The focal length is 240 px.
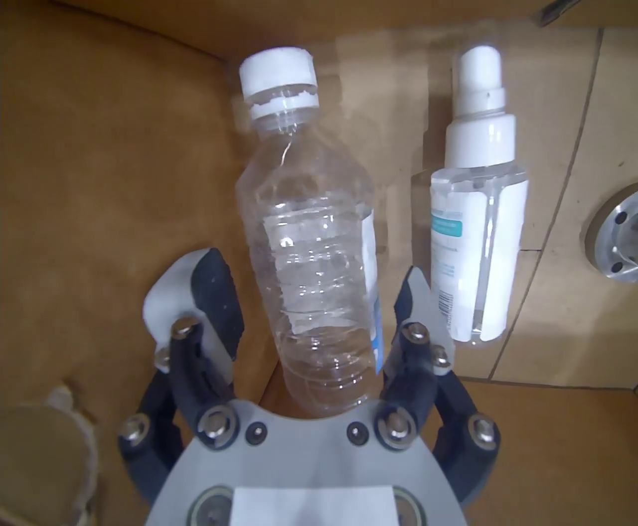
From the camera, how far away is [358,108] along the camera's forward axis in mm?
140

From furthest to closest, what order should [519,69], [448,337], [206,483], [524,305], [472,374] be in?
1. [472,374]
2. [524,305]
3. [519,69]
4. [448,337]
5. [206,483]

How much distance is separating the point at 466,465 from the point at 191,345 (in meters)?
0.09

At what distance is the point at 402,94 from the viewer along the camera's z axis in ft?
0.43

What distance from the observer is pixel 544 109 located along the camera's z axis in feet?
0.38

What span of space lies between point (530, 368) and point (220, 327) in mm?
230

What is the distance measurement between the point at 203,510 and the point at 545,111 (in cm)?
21.6

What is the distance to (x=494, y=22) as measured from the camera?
10.7 centimetres

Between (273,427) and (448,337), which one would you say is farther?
(448,337)

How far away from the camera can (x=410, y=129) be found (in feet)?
0.45

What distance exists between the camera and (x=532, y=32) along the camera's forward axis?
4.10 inches

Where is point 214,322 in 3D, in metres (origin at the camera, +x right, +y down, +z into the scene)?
(-0.039, 0.023, 0.096)

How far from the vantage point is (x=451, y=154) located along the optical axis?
12.0 centimetres

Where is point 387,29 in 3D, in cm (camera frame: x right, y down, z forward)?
(4.2, -12.7, 12.0)

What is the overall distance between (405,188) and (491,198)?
51mm

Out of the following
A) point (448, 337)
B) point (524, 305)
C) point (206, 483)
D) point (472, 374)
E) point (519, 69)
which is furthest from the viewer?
point (472, 374)

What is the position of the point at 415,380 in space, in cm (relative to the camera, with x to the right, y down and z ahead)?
(3.2, 3.5, 7.2)

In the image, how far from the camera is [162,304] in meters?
0.09

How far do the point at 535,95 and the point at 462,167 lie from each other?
61mm

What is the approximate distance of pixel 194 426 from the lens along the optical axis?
61mm

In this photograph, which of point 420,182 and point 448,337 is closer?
point 448,337
